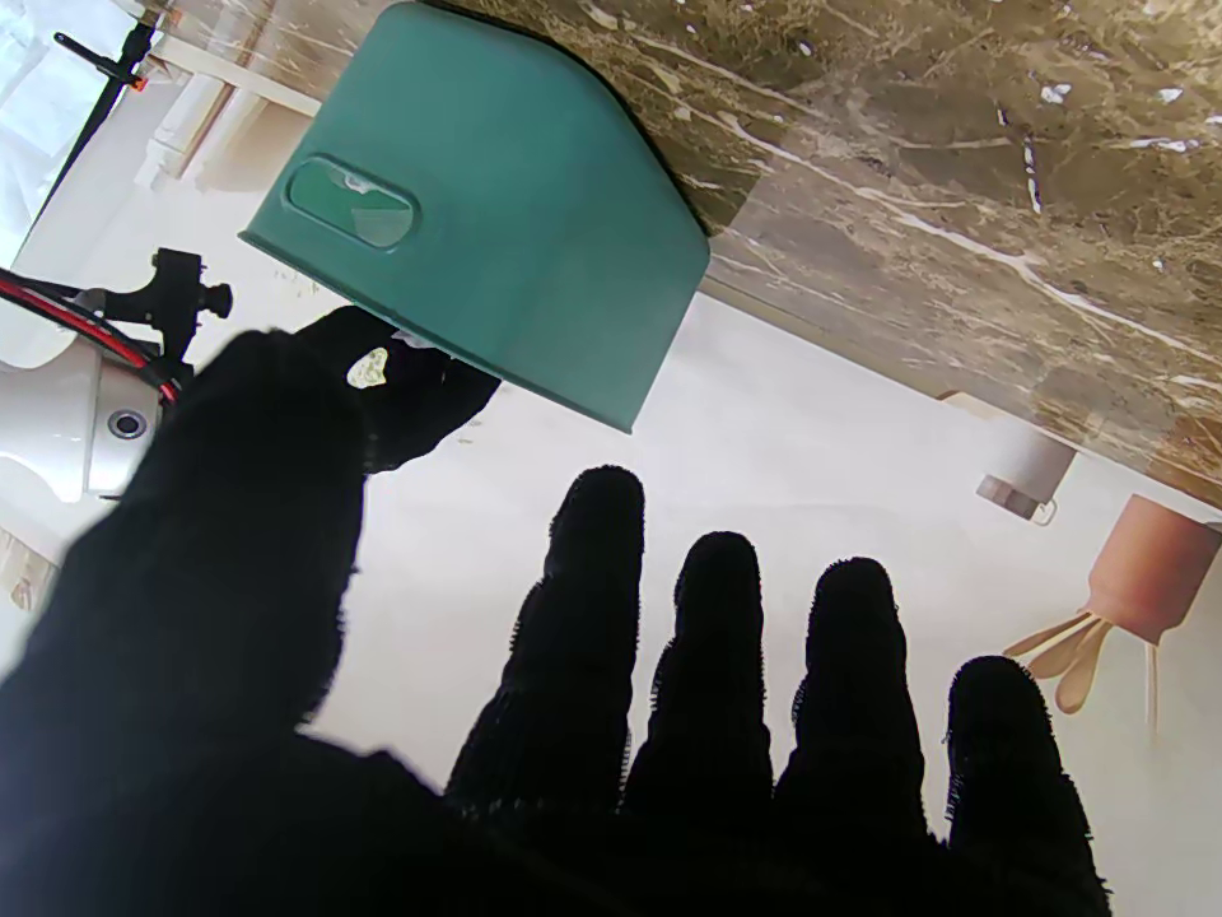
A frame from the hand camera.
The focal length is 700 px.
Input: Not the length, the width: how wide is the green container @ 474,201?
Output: 14.3 centimetres
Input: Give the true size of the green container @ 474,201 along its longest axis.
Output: 23.9 centimetres
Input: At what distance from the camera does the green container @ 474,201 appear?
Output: 30.6 centimetres
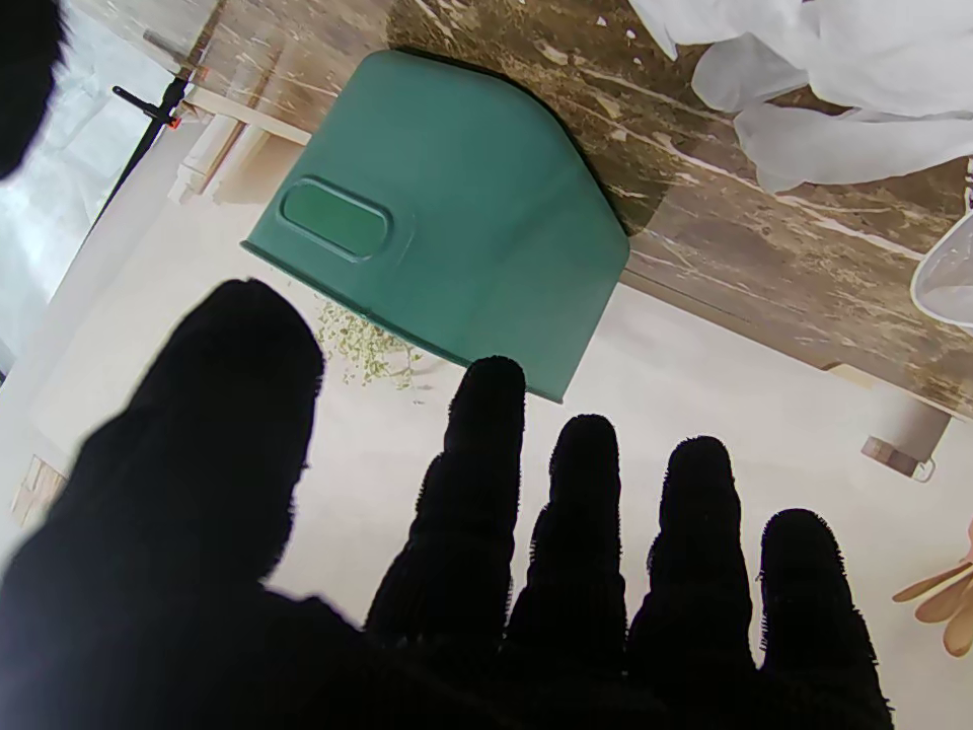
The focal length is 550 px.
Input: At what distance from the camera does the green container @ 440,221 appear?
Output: 28.0 centimetres
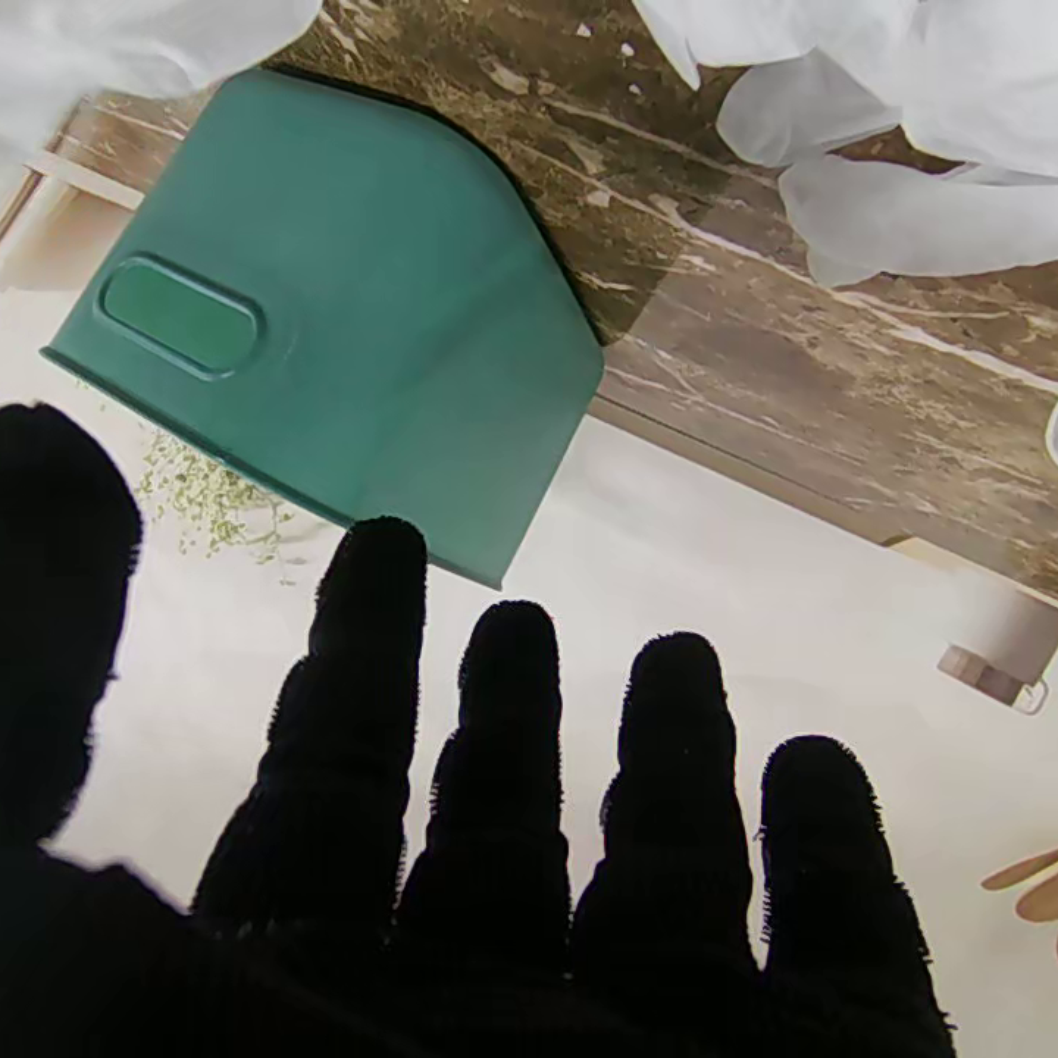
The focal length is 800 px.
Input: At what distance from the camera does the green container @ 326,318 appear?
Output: 27.6 centimetres
